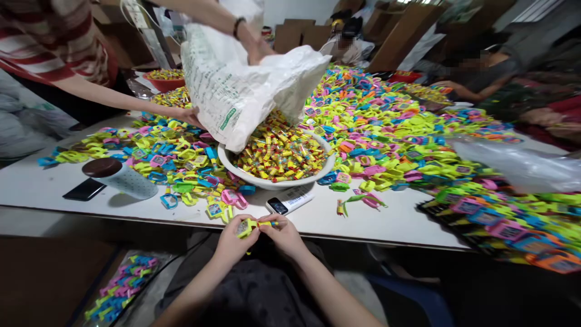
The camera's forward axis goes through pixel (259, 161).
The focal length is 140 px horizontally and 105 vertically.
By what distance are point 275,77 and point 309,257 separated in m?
0.462

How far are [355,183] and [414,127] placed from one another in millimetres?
515

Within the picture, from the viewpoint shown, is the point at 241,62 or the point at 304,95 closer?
the point at 241,62

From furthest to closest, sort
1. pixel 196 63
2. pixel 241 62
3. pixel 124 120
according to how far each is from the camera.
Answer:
pixel 124 120
pixel 241 62
pixel 196 63

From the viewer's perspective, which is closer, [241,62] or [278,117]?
[241,62]

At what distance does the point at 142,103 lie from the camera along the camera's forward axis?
0.428 m

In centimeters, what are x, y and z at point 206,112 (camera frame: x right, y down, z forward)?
(-13.9, -17.1, 37.3)

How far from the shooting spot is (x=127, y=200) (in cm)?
42.3

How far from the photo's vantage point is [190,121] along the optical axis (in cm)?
44.9

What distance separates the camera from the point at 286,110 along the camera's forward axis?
18.39 inches

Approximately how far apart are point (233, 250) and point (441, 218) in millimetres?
616

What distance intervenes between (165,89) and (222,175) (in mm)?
1131

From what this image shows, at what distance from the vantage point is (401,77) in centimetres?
146.6

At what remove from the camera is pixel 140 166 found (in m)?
0.490

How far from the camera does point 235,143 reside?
37.7cm

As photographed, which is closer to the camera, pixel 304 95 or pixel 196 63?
pixel 196 63

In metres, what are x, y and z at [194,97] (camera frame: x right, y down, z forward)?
(-0.178, -0.232, 0.387)

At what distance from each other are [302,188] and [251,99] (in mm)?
356

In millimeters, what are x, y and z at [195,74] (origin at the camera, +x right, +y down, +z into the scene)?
(-143, -260, 317)

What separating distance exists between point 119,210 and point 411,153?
97.8 cm

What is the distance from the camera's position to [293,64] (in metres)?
0.275

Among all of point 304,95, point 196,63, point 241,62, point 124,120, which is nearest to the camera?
point 196,63

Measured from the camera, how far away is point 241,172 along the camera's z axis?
14.64 inches
